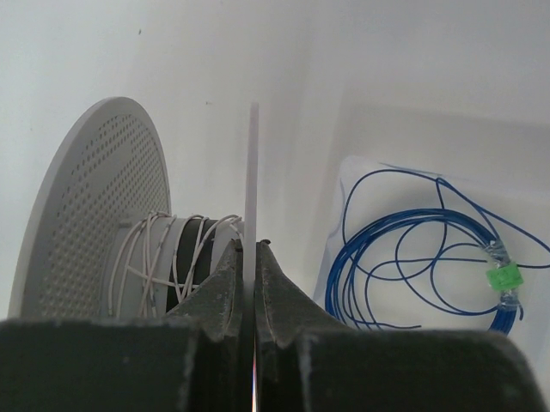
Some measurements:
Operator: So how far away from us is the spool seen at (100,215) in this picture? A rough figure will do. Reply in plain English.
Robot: It's roughly 15cm from the lens.
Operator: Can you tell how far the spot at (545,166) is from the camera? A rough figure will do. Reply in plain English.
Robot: Its depth is about 27cm.
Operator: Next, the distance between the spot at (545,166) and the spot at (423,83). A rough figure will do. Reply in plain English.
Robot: Roughly 11cm.
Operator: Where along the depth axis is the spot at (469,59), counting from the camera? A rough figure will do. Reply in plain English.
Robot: It's 29cm away.
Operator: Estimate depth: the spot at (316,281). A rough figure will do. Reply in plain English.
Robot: Around 33cm.
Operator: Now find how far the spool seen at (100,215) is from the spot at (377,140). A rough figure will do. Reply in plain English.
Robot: That's roughly 24cm.
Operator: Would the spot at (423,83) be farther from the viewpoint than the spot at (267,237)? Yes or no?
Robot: no
